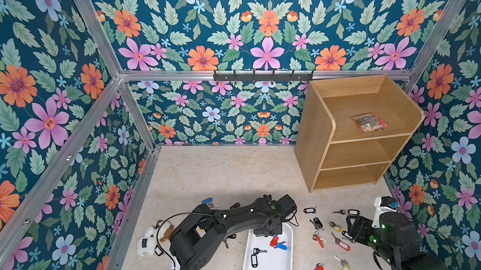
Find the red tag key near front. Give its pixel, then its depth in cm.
(319, 266), 84.3 cm
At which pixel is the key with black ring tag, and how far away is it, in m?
(318, 225), 0.938 m
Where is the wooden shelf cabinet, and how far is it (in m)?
(330, 148), 0.823 m
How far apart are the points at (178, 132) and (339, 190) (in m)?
0.84
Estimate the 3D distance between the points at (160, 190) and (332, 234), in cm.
76.1
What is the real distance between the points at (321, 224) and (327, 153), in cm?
30.4
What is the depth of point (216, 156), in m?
1.19
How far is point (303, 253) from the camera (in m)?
0.88
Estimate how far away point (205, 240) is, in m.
0.49
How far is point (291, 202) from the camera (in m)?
0.74
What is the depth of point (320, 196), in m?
1.03
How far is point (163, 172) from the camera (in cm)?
111.7
